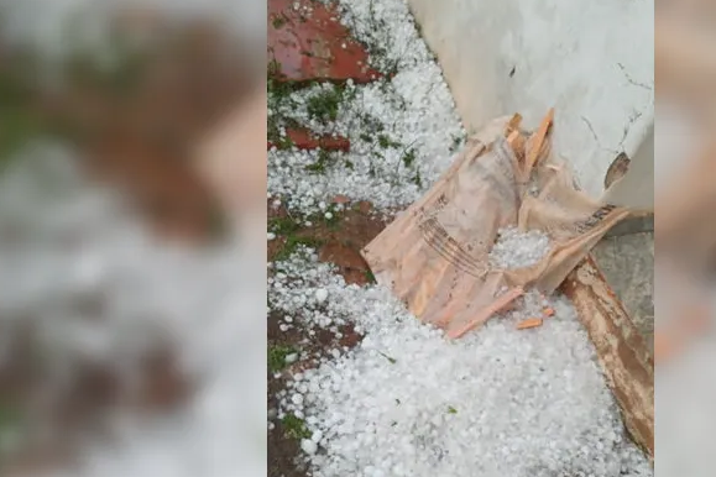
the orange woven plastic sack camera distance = 8 feet
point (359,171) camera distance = 9 feet
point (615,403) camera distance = 7 feet
